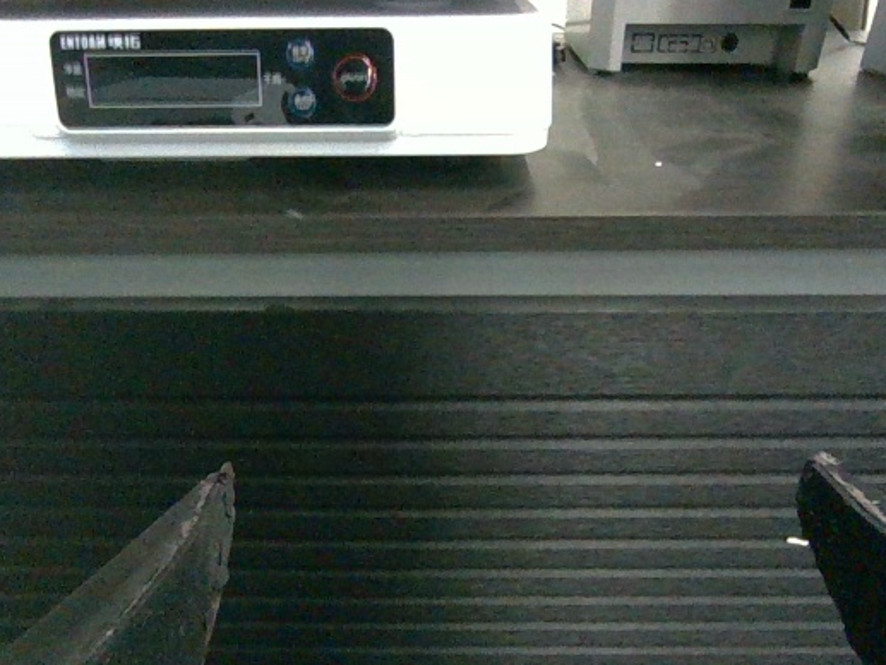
The along-axis distance from the fingertips to the checkout at (432, 477) works out to 16.7 centimeters.
Horizontally, the checkout at (432, 477) is offset from the gripper to the left.
